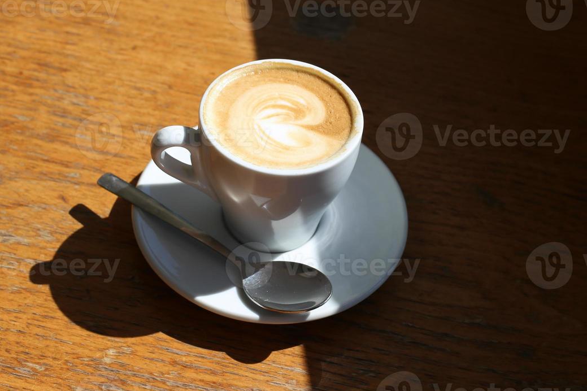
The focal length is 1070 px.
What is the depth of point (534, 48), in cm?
70.8
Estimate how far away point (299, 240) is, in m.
0.57
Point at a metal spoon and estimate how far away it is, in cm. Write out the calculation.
Pixel: (254, 277)
Endpoints: (100, 179), (321, 305)
Size in pixels = sqrt((321 - 100)^2 + (305 - 179)^2) = 254 px
Real size ≈ 12.9 cm
Depth = focal length * real size / size in pixels = 1070 * 12.9 / 254 = 54.3 cm
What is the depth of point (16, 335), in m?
0.54
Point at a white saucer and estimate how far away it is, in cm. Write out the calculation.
Pixel: (331, 249)
Endpoints: (142, 249), (404, 237)
Size in pixels = sqrt((404 - 142)^2 + (249 - 237)^2) = 262 px
Real size ≈ 13.8 cm
Depth = focal length * real size / size in pixels = 1070 * 13.8 / 262 = 56.4 cm
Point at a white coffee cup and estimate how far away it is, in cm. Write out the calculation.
Pixel: (258, 186)
Endpoints: (153, 156), (336, 194)
Size in pixels = sqrt((336 - 153)^2 + (194 - 156)^2) = 187 px
Real size ≈ 9.3 cm
Depth = focal length * real size / size in pixels = 1070 * 9.3 / 187 = 53.2 cm
